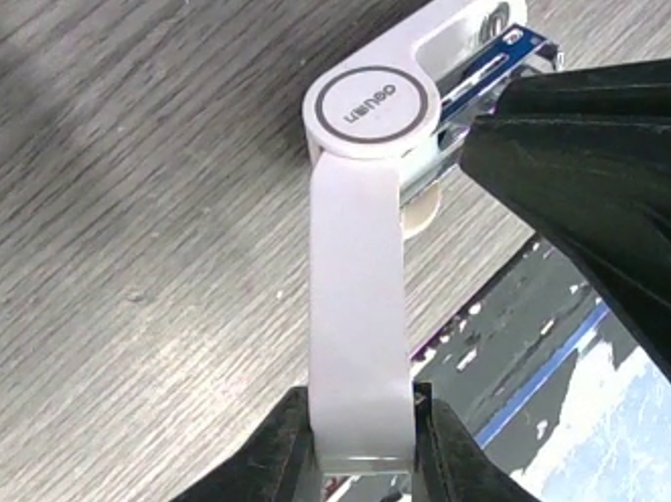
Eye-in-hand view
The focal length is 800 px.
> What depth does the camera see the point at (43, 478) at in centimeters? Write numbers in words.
sixteen centimetres
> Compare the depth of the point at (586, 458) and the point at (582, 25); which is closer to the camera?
the point at (582, 25)
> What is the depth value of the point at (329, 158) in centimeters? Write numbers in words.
fifteen centimetres
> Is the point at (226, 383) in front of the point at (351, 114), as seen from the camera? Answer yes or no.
no
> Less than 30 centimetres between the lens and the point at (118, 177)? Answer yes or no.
yes
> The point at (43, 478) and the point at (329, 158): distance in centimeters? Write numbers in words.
nine centimetres
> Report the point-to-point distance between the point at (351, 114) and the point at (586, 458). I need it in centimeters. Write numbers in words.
twenty-six centimetres
